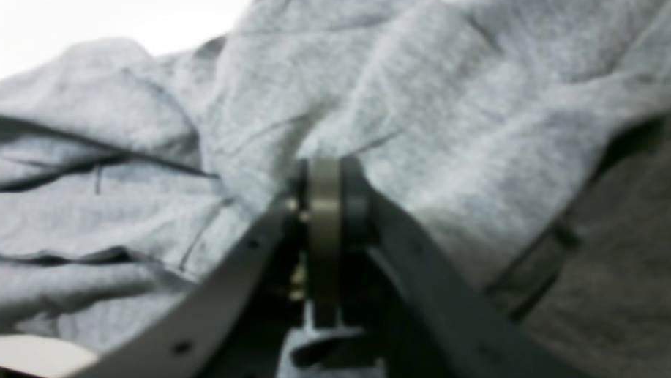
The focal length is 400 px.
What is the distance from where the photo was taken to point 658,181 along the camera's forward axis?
0.486ft

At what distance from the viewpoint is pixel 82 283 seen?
7.43 inches

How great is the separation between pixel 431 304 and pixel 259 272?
3.2 cm

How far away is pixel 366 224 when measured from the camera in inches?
3.68

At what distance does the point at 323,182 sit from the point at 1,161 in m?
0.21

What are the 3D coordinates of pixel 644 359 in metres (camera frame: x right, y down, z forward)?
(0.112, 0.062, 0.141)

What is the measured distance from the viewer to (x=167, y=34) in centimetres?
24.2

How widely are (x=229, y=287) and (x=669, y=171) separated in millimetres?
165

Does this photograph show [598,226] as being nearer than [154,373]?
No

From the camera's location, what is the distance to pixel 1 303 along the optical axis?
8.13 inches

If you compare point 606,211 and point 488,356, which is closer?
point 488,356

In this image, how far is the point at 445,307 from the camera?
0.214 feet

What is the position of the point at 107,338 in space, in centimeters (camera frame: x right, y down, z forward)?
(-11.6, 7.6, 19.8)

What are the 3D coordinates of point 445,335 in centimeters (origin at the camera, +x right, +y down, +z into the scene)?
(1.7, 2.2, 5.9)

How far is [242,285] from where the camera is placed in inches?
2.80

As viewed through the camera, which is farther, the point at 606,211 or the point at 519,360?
the point at 606,211

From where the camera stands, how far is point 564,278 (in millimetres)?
144

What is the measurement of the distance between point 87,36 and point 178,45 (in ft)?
0.24

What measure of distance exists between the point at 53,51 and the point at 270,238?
0.27m

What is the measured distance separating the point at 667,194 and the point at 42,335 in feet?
1.00

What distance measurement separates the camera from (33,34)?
27.7 cm
